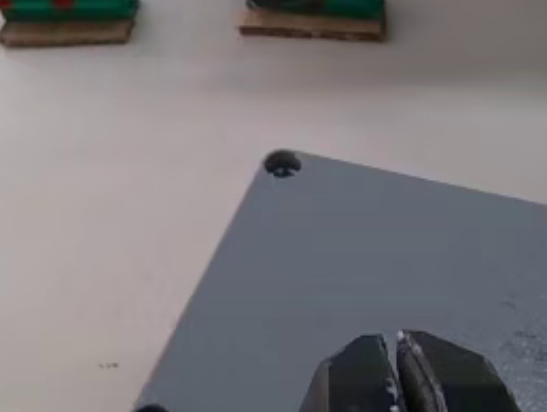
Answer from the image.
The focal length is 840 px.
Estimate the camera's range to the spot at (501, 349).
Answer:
0.139 meters
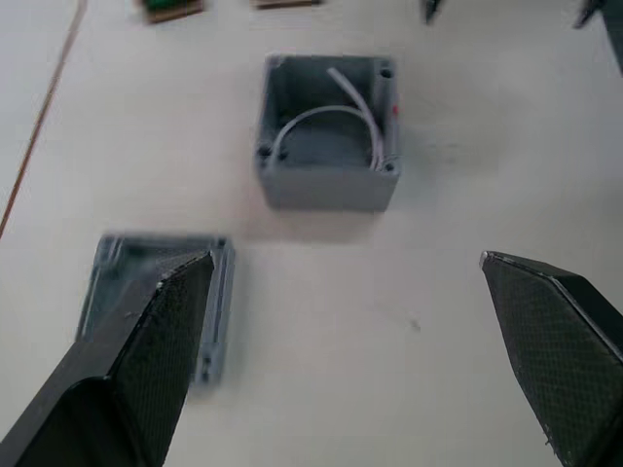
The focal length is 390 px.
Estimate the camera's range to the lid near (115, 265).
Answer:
0.202 meters
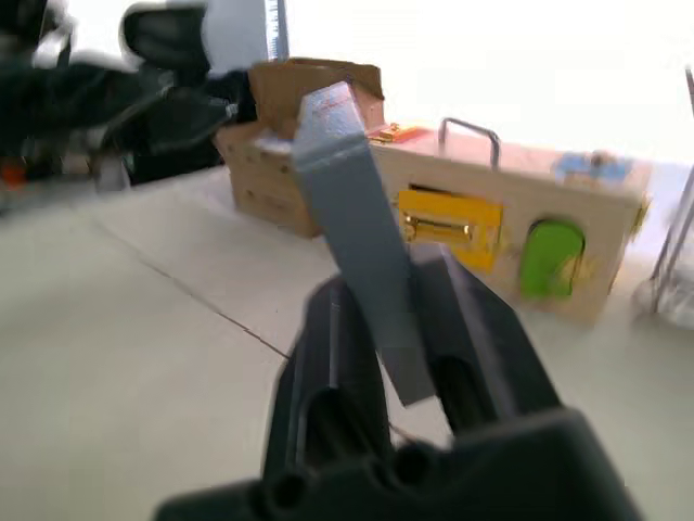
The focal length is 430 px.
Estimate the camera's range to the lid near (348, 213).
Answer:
0.081 meters
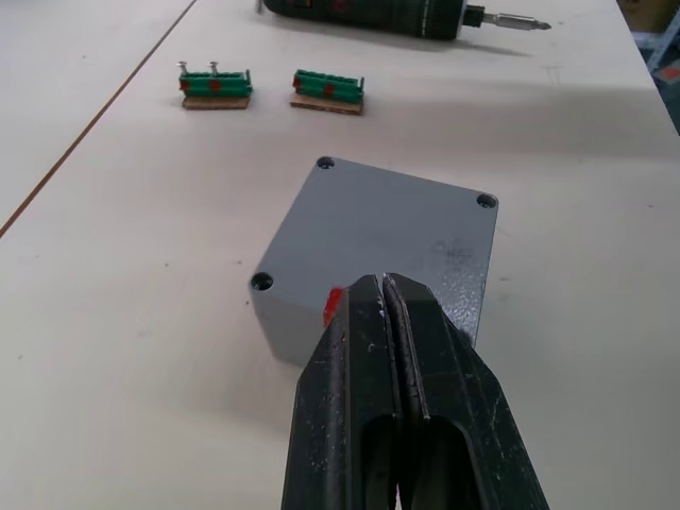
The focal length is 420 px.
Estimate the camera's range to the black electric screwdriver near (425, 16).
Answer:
0.331 meters
